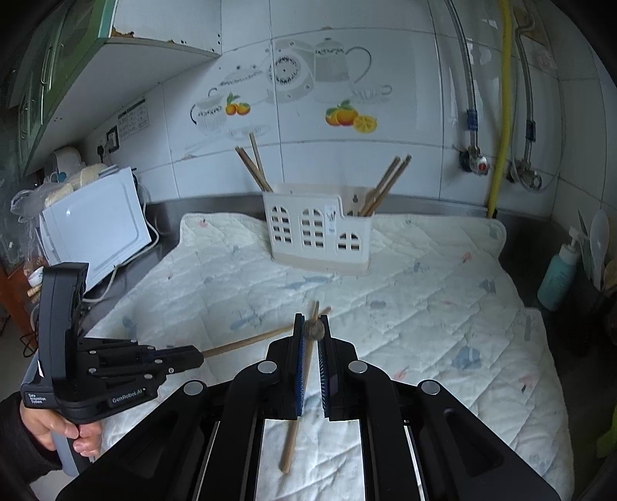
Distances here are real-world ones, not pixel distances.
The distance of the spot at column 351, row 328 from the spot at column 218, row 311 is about 20.6cm.
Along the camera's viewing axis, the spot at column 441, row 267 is 40.9cm out.
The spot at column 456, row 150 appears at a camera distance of 35.9cm.
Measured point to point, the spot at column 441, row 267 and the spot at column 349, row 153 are 28.7cm apart.
